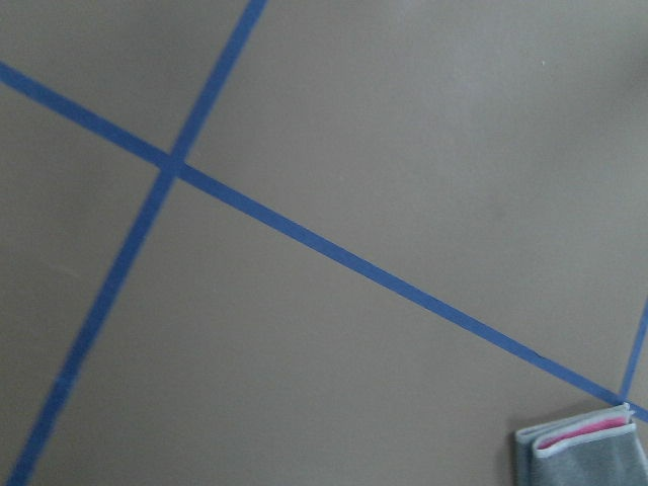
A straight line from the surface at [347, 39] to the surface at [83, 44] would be 6.5 in long.
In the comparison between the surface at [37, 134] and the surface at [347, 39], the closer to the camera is the surface at [37, 134].
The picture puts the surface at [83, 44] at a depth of 10.7 in.
